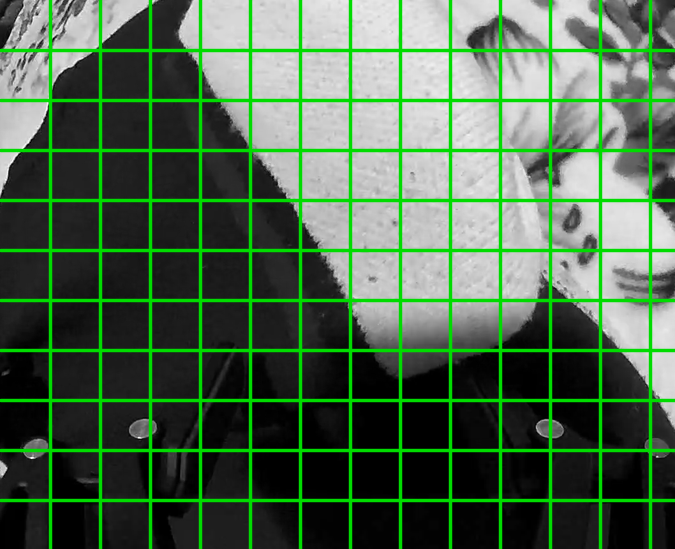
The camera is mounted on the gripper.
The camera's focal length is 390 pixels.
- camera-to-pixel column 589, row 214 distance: 0.141 metres.
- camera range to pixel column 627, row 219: 0.134 metres.
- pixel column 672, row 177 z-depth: 0.124 metres.
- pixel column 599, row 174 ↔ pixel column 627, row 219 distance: 0.023 metres.
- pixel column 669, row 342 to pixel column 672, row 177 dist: 0.073 metres.
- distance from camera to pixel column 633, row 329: 0.130 metres.
